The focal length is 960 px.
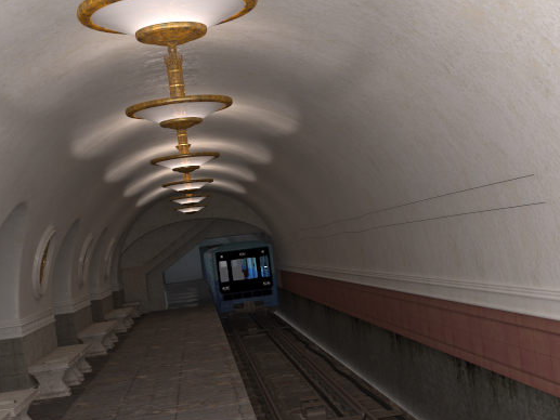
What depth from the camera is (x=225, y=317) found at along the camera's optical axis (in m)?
35.1

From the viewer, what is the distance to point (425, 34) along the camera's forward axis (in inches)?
289

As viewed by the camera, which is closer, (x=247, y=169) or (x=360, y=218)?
(x=360, y=218)

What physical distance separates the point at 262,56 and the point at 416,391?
6215 mm

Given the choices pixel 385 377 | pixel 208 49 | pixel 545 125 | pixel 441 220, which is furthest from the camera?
pixel 385 377

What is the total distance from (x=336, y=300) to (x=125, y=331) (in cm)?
788

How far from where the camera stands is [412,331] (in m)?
13.5

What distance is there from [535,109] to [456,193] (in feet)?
9.95

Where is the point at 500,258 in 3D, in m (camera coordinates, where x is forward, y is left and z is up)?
(9.09, -2.10, -0.46)

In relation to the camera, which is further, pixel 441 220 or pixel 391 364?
pixel 391 364

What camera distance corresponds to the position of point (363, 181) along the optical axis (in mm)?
13762

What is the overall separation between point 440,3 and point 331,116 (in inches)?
210

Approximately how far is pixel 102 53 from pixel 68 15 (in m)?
1.66

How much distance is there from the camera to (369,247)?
51.7 feet

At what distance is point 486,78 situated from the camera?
23.6 feet

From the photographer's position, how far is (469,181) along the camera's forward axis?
9201 millimetres

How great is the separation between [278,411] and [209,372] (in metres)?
1.78

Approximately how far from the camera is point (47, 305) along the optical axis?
16912 mm

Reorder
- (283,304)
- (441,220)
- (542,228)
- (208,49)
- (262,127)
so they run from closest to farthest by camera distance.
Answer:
(542,228)
(208,49)
(441,220)
(262,127)
(283,304)

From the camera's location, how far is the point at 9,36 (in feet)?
24.2

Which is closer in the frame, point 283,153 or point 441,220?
point 441,220

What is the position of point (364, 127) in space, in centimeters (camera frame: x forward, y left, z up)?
(1129, -99, 97)

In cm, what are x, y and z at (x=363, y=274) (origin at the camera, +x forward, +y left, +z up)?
(1677, -146, -113)
